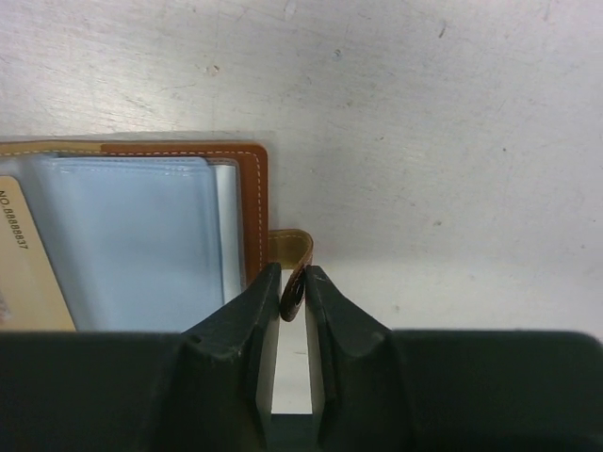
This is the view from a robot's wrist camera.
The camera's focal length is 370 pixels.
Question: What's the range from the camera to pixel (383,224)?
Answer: Close to 16.7 centimetres.

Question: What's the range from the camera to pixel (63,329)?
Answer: Close to 16.5 centimetres.

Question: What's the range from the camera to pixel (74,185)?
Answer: Close to 13.4 centimetres.

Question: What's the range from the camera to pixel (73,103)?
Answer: Close to 12.5 centimetres.

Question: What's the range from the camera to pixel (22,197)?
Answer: Close to 13.3 centimetres.

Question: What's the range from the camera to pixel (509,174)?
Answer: Close to 16.2 centimetres.

